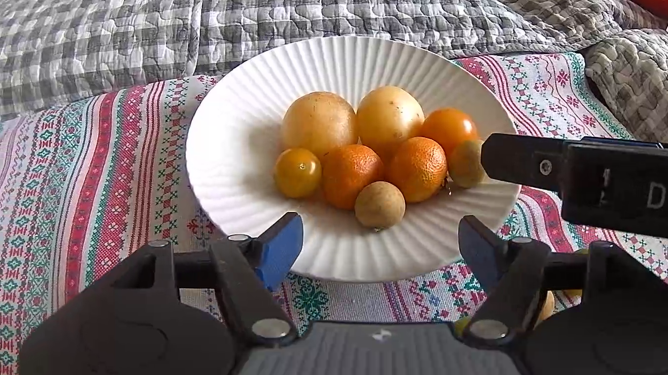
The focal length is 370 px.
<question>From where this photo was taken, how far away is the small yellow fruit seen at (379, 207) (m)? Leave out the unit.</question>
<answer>0.19</answer>
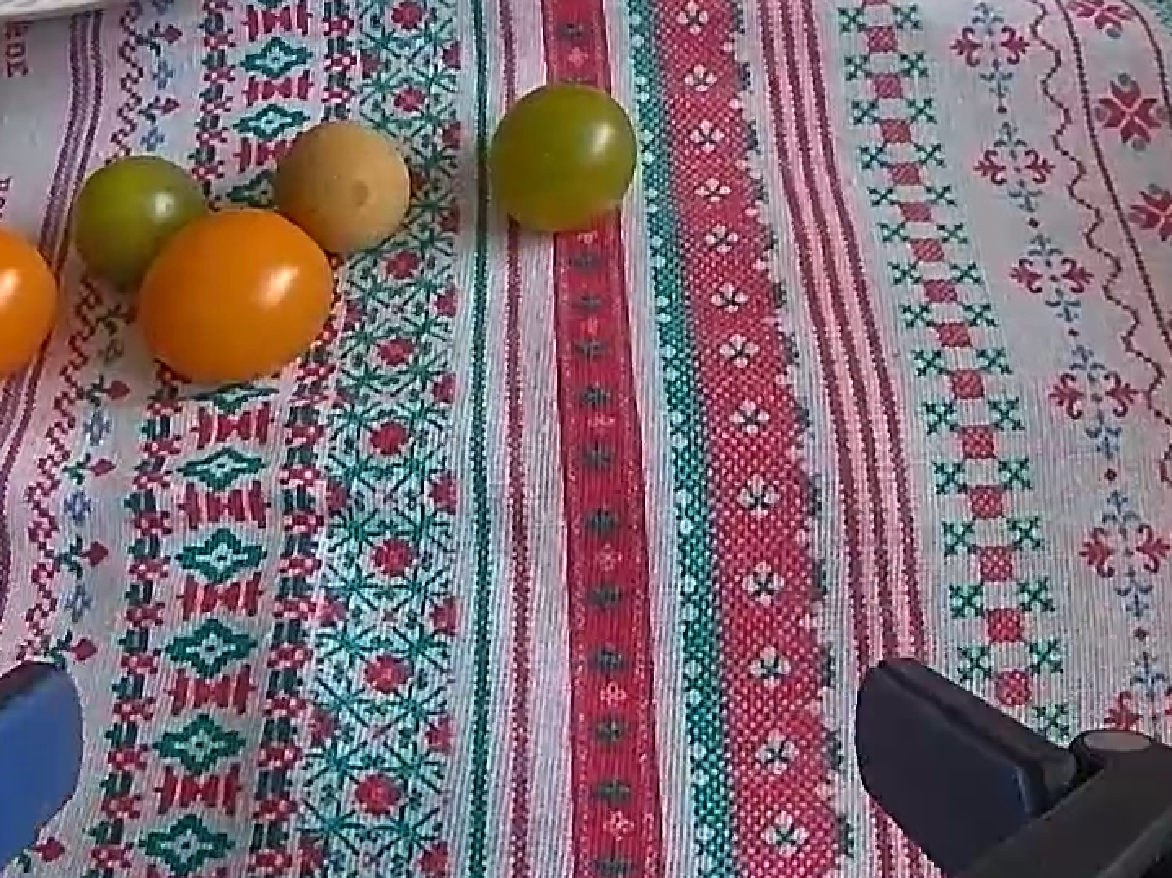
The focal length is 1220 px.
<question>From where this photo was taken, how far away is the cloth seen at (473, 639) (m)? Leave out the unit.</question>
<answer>0.20</answer>
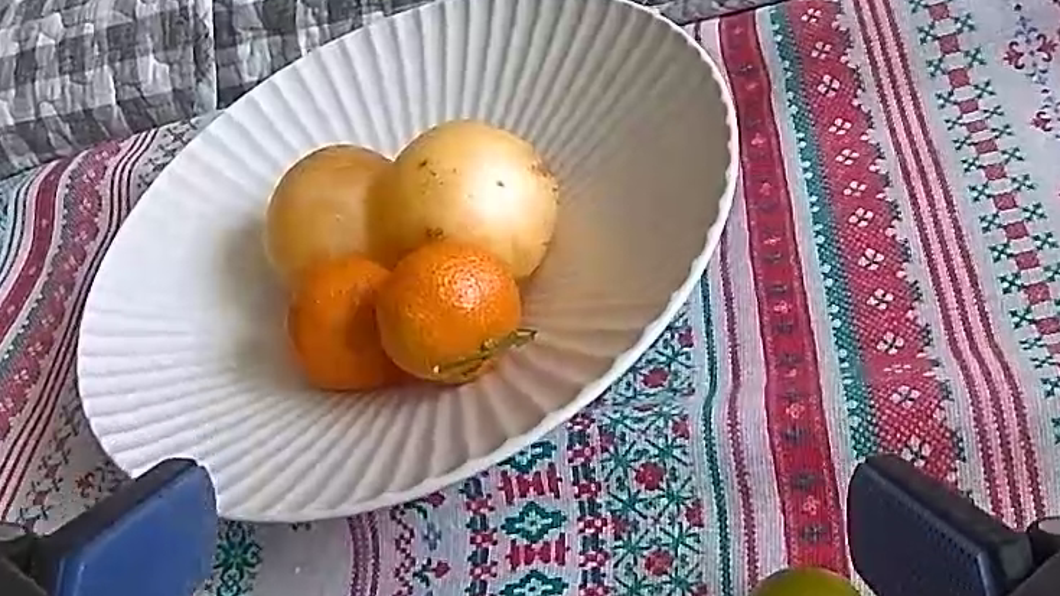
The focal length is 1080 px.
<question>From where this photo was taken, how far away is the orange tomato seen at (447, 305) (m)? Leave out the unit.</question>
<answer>0.27</answer>
